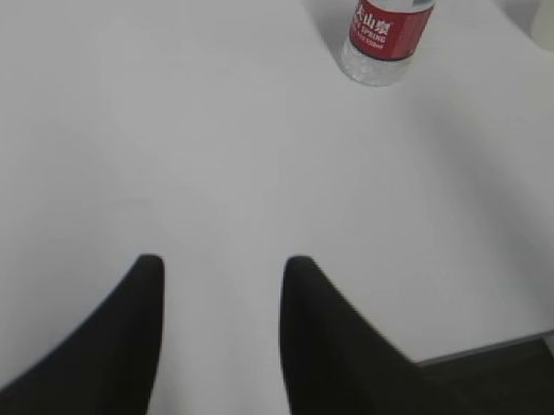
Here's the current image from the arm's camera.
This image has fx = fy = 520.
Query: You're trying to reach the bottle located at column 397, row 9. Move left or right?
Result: Right
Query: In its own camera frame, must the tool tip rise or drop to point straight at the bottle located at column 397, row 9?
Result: Up
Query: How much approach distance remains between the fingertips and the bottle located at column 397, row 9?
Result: About 321 mm
